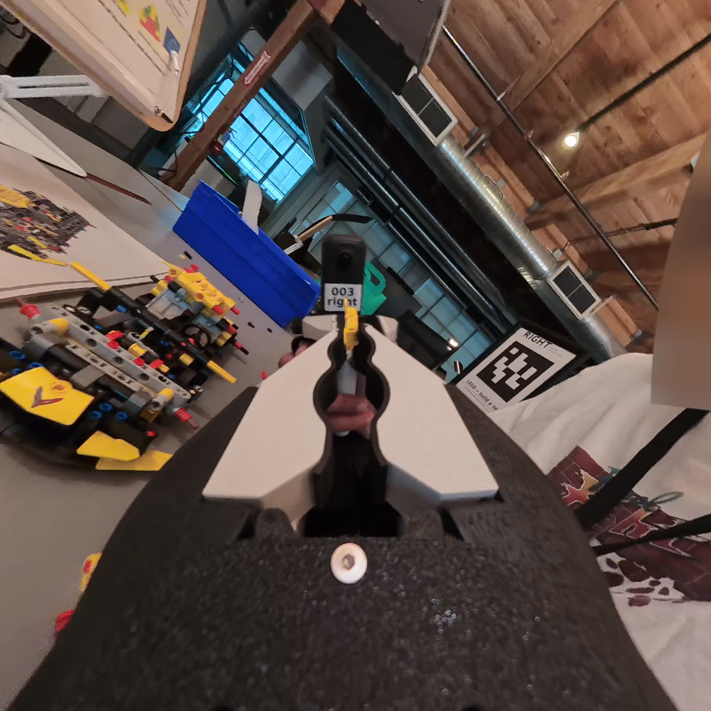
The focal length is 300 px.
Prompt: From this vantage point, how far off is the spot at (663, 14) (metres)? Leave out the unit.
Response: 1.876

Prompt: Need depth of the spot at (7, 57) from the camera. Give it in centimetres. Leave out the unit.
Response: 245.9

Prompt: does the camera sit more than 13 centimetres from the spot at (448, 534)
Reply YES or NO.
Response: NO

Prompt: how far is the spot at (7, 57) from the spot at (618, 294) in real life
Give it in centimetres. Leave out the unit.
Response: 659.6

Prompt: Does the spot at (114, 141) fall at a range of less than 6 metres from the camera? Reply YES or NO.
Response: YES

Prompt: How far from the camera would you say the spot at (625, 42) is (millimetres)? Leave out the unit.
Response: 2106

